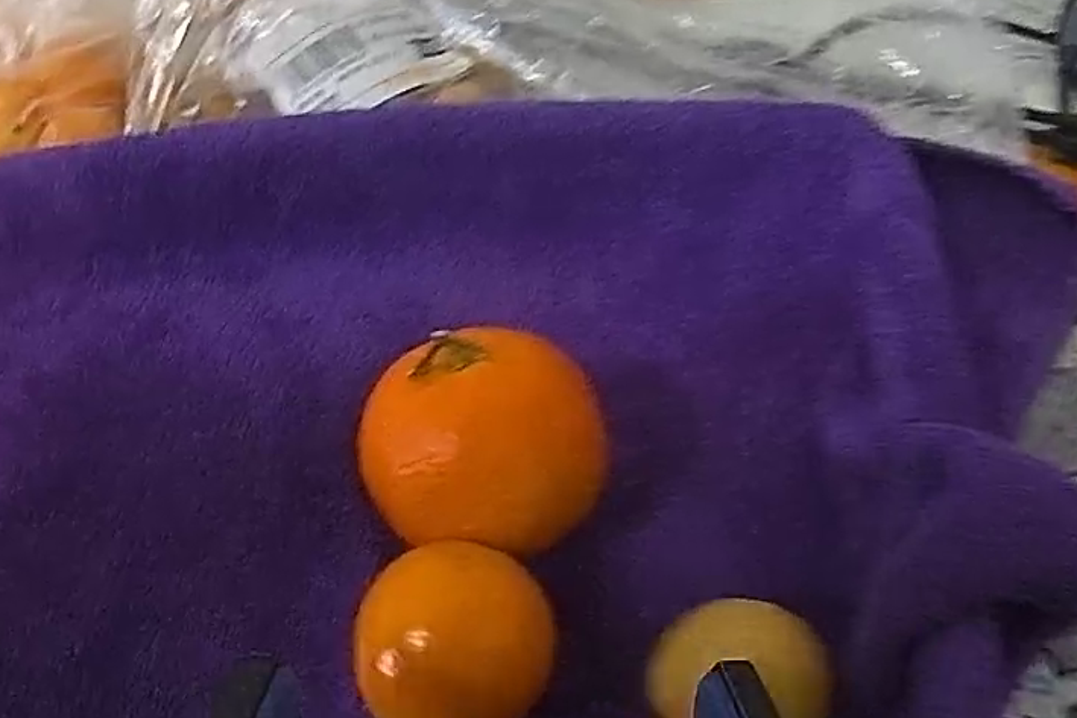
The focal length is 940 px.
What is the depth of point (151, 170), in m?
0.219
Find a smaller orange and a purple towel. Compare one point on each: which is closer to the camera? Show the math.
Smaller orange: pixel (457, 626), depth ≈ 13.5 cm
Purple towel: pixel (69, 392), depth ≈ 21.4 cm
Depths: 13.5 < 21.4
Closer: smaller orange
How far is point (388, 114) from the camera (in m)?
0.204
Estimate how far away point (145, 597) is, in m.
0.176
